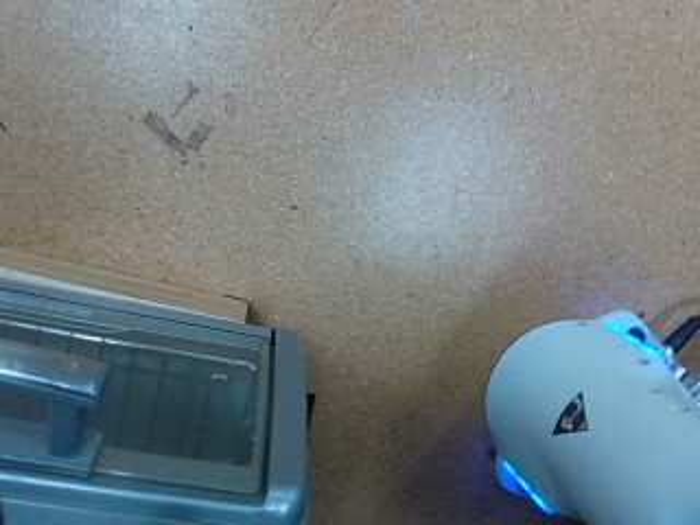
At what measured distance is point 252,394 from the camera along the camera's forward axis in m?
0.389

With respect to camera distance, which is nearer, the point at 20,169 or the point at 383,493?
the point at 20,169

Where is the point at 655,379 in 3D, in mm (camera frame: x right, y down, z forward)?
(209, 84, 480)

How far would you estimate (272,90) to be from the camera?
1.667 ft

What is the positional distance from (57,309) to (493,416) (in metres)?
0.346

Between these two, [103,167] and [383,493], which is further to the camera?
[383,493]

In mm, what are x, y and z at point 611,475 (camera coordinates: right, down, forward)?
(162, 139, 436)

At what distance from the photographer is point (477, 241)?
549mm

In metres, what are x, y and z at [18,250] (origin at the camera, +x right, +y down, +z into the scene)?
(-0.256, -0.008, 0.504)

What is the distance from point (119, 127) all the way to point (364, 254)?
0.684 feet

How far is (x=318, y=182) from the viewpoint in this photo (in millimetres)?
524

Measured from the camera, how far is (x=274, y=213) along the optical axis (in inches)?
20.63

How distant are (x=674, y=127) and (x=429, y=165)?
0.206 meters

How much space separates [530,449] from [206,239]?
0.978ft

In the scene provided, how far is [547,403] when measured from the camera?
1.664ft

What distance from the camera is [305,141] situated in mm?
517

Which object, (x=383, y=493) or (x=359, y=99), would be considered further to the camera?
(x=383, y=493)

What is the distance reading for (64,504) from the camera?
0.290 m

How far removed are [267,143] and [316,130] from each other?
38 mm

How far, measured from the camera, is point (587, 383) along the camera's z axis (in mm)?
496

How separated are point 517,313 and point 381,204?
0.488 ft
